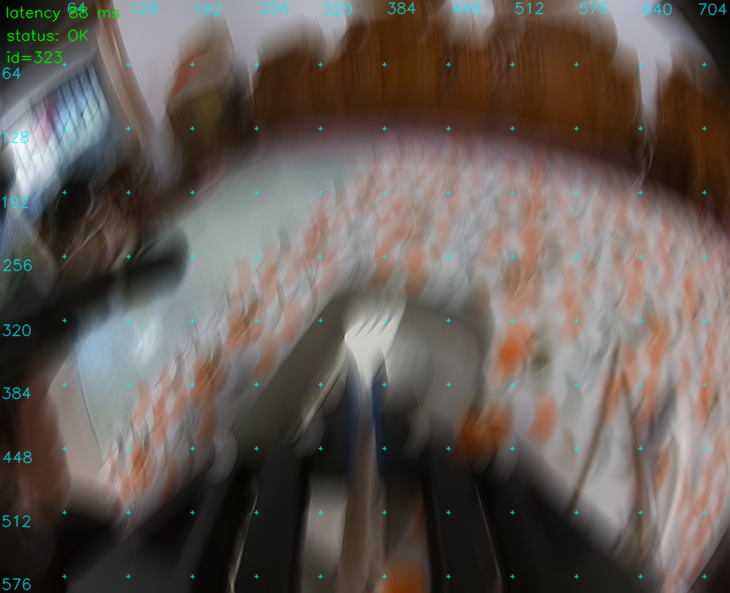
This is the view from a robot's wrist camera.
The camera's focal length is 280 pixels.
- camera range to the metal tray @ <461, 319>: 197 mm.
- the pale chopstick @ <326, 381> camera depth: 220 mm.
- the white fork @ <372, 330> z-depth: 139 mm.
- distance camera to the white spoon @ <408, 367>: 208 mm.
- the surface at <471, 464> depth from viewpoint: 70 mm.
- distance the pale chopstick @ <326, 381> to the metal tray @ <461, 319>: 115 mm.
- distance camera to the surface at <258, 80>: 1278 mm.
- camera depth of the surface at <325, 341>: 223 mm.
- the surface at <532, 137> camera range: 809 mm.
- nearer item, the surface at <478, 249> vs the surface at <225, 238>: The surface at <478, 249>.
